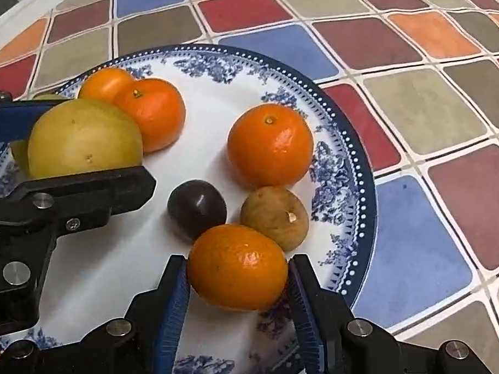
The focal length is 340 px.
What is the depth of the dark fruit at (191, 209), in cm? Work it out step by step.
Actual size ≈ 2.3 cm
Edge pixels: (174, 220), (220, 193)
Apparent size = √((220 - 174)² + (220 - 193)²) = 53 px
Distance from the camera = focal length · actual size / apparent size = 340 · 2.3 / 53 = 14.8 cm
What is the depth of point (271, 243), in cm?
11.7
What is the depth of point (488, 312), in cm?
11.7
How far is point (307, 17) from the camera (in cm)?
25.2
